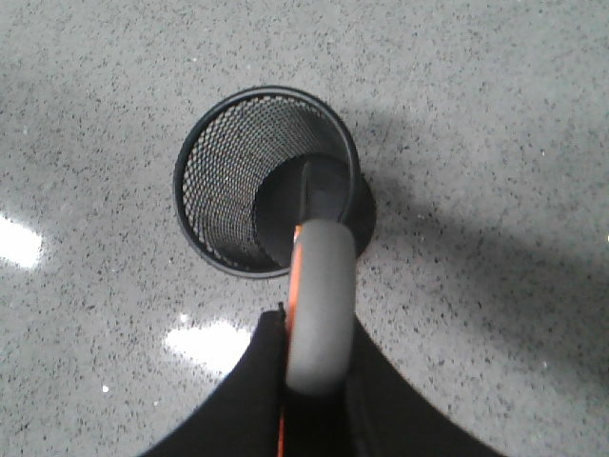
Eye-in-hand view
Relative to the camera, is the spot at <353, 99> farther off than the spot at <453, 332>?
yep

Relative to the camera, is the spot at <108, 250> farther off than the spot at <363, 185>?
yep

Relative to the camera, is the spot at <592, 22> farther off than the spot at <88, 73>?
nope

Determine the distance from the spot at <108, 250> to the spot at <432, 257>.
22.6 cm

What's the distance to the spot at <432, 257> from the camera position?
28.4 cm

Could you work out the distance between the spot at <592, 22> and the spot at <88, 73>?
35.7 cm

